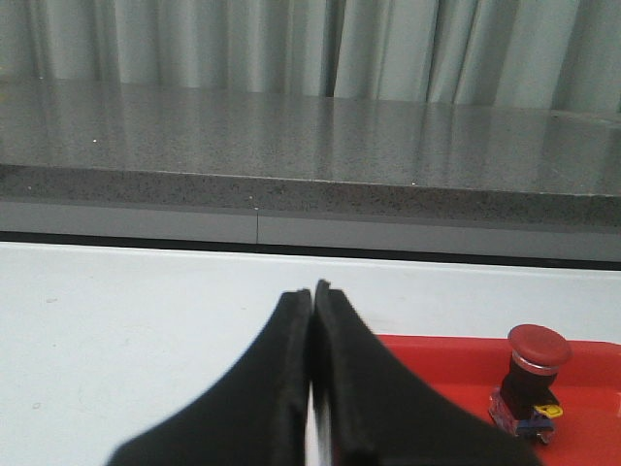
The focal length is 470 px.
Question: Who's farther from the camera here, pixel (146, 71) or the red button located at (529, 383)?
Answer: Pixel (146, 71) is further away.

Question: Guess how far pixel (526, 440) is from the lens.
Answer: Depth: 32.7 cm.

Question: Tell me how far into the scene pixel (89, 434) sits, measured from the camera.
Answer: Looks like 32.2 cm.

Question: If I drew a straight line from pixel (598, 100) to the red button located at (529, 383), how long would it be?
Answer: Roughly 89.5 cm.

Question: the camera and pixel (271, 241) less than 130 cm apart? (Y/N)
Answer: Y

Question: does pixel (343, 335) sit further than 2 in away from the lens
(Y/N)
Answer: Y

